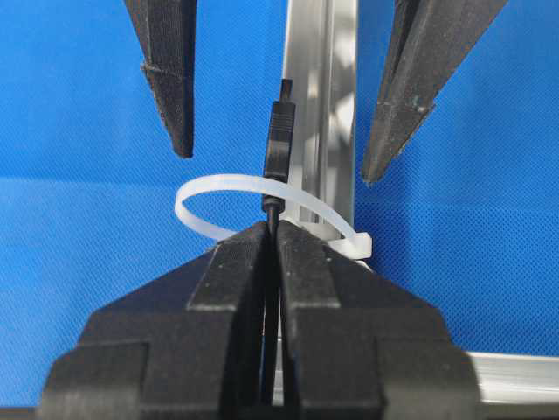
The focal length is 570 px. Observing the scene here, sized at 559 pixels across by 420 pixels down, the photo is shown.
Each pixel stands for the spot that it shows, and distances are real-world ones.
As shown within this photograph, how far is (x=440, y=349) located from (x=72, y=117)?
0.756ft

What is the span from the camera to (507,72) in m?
0.261

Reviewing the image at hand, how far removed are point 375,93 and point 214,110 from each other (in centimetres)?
7.3

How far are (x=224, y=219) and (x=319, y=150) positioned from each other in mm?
50

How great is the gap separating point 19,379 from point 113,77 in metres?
0.139

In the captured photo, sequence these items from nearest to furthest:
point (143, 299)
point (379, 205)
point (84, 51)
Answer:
point (143, 299) → point (379, 205) → point (84, 51)

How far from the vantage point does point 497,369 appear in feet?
0.602

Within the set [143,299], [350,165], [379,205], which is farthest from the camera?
[379,205]

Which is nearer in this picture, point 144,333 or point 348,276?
point 144,333

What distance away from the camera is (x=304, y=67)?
0.232 m

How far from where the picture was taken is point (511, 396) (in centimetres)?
18.2

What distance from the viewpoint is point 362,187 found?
24.0 centimetres

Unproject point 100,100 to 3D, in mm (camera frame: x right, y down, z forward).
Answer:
(-81, -54, 262)

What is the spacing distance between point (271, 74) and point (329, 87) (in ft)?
0.156

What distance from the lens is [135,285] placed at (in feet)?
0.744

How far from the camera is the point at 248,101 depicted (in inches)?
10.17

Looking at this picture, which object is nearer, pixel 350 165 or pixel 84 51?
pixel 350 165

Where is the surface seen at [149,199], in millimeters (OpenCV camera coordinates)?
(-54, -8, 242)

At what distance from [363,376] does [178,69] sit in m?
0.081

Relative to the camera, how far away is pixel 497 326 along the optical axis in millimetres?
215

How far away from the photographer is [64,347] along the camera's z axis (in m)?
0.218

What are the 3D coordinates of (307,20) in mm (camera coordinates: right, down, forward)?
(13, -83, 240)

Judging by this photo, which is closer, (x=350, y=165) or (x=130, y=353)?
(x=130, y=353)
